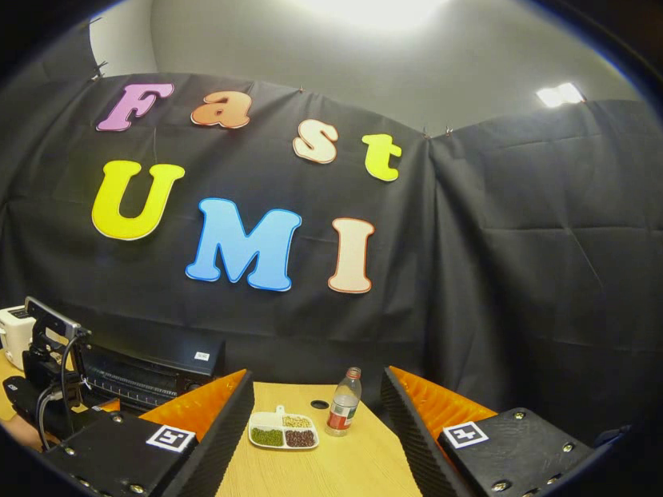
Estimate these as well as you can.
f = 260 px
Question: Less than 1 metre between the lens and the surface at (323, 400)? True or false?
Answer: True.

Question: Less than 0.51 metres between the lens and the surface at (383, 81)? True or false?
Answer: False.

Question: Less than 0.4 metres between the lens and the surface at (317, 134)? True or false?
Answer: False.

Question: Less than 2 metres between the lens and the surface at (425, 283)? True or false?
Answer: True.

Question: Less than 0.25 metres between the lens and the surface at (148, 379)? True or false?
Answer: False.

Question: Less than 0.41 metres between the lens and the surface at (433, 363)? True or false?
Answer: False.

